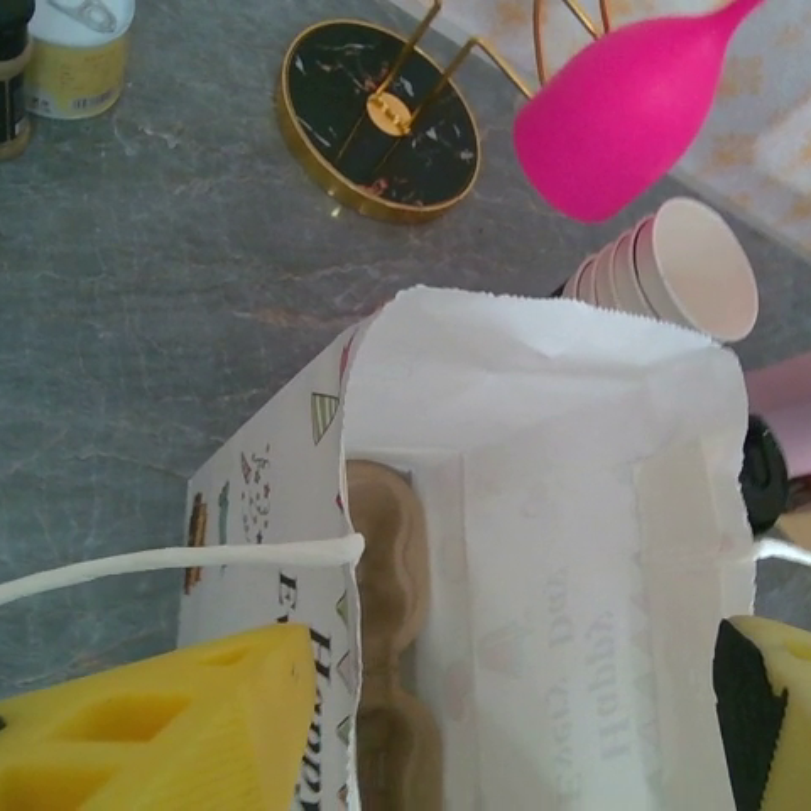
For the small bottle located at (0, 46) to get to the white paper bag located at (565, 435), it must be dragged across the image to the right.
The way the white paper bag located at (565, 435) must go, vertically in the frame, to land at the small bottle located at (0, 46) is up.
